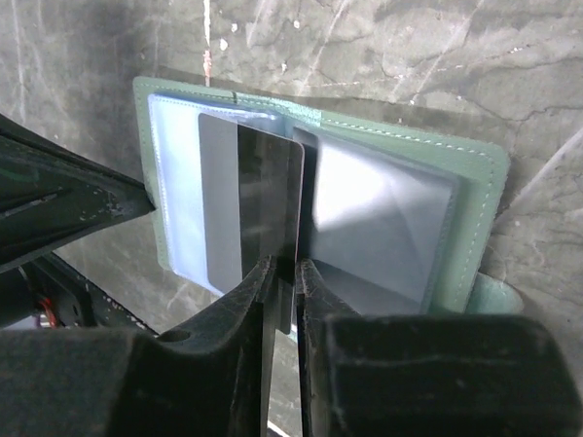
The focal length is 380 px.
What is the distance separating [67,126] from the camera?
0.248 metres

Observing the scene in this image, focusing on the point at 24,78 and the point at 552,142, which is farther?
the point at 24,78

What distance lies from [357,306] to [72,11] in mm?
209

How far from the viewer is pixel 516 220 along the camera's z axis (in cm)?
10.7

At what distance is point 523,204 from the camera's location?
0.105 m

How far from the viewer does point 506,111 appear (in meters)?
0.100

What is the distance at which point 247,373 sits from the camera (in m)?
0.084

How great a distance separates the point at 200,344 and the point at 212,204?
0.107m

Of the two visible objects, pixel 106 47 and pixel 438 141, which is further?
pixel 106 47

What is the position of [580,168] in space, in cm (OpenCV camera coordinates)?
(7.4, -1.3, 9.4)

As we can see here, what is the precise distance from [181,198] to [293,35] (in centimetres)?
9.1

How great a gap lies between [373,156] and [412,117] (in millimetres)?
17

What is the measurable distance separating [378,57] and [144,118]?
120mm

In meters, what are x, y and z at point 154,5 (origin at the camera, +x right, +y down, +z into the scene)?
(-0.059, -0.092, 0.166)

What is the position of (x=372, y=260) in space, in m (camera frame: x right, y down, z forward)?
(0.028, 0.014, 0.131)

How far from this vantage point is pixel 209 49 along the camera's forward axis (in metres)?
0.155

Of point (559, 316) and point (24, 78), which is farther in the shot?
point (24, 78)

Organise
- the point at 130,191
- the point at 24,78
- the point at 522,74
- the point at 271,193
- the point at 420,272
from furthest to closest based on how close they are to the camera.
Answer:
the point at 24,78
the point at 130,191
the point at 271,193
the point at 420,272
the point at 522,74

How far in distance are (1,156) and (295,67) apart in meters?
0.127

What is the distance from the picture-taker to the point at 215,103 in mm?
154

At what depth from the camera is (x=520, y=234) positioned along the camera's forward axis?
108 millimetres

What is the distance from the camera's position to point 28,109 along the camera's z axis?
0.901ft

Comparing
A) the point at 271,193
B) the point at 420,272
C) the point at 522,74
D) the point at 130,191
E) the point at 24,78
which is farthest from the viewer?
the point at 24,78
